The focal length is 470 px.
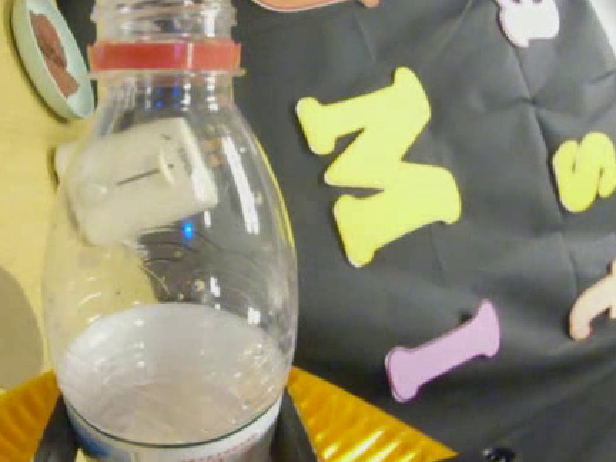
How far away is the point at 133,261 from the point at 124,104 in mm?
36

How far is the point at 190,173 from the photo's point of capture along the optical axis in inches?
3.37

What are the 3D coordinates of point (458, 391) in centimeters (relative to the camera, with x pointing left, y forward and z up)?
(-36.8, 98.4, -41.8)

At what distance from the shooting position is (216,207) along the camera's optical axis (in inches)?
3.49

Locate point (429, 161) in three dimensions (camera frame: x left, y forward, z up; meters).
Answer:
(-0.251, 0.913, 0.150)

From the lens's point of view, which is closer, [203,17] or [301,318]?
[203,17]

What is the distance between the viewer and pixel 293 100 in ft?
2.697

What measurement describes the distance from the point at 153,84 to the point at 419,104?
0.894 meters

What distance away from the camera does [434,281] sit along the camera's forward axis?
3.064 feet

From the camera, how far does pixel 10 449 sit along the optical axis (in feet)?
0.262

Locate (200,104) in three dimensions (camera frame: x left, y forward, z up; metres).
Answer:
(0.021, 0.087, 0.029)

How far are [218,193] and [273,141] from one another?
749 millimetres

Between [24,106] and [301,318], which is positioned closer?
[24,106]

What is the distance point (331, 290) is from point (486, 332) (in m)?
0.409

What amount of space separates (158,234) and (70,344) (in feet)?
0.119

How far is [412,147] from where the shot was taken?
900 millimetres

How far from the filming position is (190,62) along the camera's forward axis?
83mm

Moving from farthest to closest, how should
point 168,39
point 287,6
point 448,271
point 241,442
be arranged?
point 448,271, point 287,6, point 241,442, point 168,39

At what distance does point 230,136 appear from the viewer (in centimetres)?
9.1

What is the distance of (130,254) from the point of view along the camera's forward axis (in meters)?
0.085

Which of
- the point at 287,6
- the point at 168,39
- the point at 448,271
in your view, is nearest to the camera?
the point at 168,39

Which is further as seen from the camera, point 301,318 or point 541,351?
point 541,351
